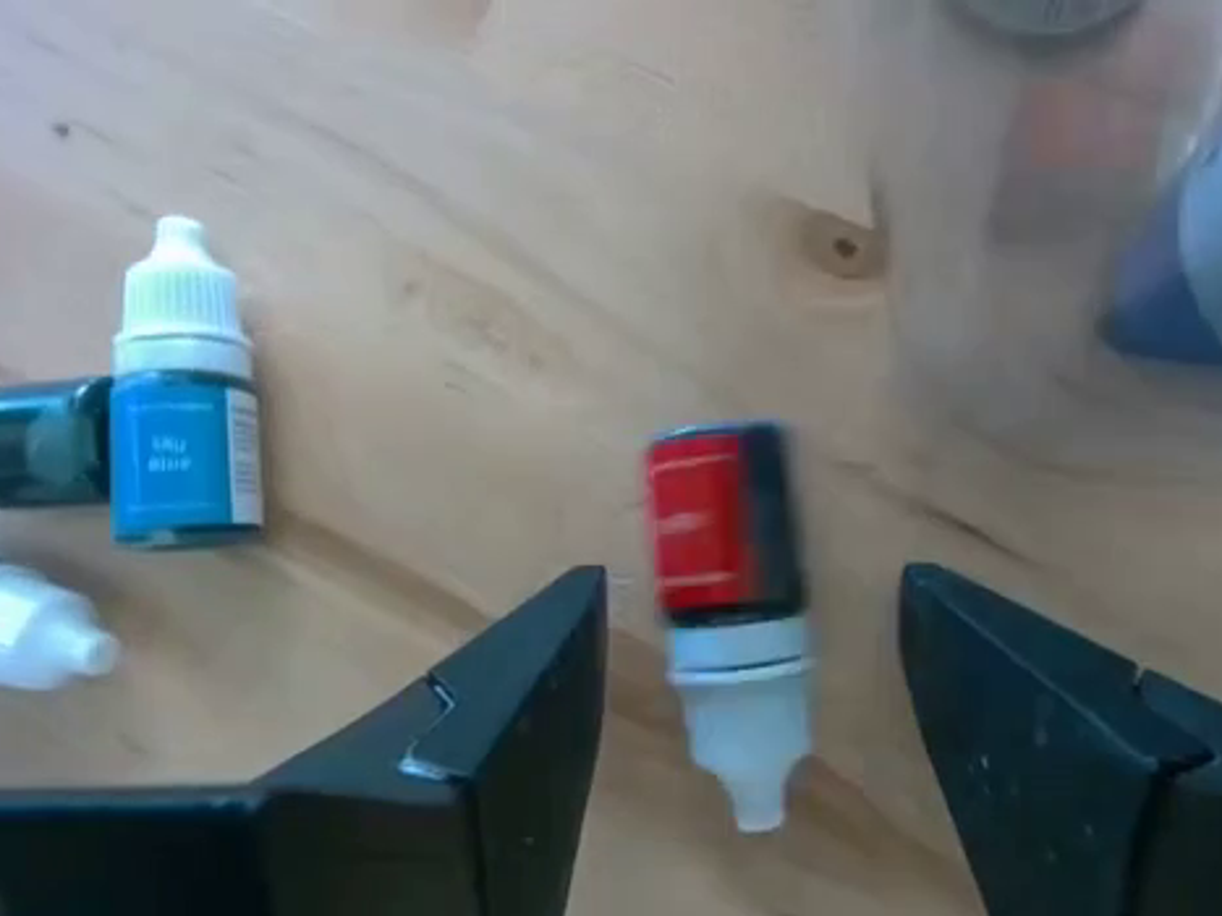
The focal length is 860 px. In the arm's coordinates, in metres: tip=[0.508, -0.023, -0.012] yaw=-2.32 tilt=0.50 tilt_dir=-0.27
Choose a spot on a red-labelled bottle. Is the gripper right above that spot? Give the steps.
Red-labelled bottle: at (720, 535)
Where the gripper would land: (776, 614)
Error right in the image ≈ -0.004 m
Error up in the image ≈ 0.010 m
Image right, in the arm's axes = (cos(yaw), sin(yaw)) = (cos(-2.32), sin(-2.32)) = (-0.681, -0.732)
Image up, in the arm's axes = (-sin(yaw), cos(yaw)) = (0.732, -0.681)
Move = error right * image right + error up * image up = -0.004 * (-0.681, -0.732) + 0.010 * (0.732, -0.681) = (0.010, -0.004) m
Goal = tip + move = (0.508, -0.023) + (0.010, -0.004) = (0.518, -0.027) m
Length of the move = sqrt(0.010^2 + (-0.004)^2) = 0.011 m
Lined up (within 0.02 m)? 0.011 < 0.02, so yes
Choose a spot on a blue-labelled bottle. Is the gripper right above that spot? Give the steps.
Blue-labelled bottle: at (187, 393)
Where the gripper would land: (776, 614)
Error right in the image ≈ -0.072 m
Error up in the image ≈ 0.027 m
Image right, in the arm's axes = (cos(yaw), sin(yaw)) = (cos(-2.32), sin(-2.32)) = (-0.681, -0.732)
Image up, in the arm's axes = (-sin(yaw), cos(yaw)) = (0.732, -0.681)
Move = error right * image right + error up * image up = -0.072 * (-0.681, -0.732) + 0.027 * (0.732, -0.681) = (0.069, 0.034) m
Goal = tip + move = (0.508, -0.023) + (0.069, 0.034) = (0.577, 0.011) m
Length of the move = sqrt(0.069^2 + 0.034^2) = 0.077 m
Lined up (within 0.02 m)? 0.077 >= 0.02, so no
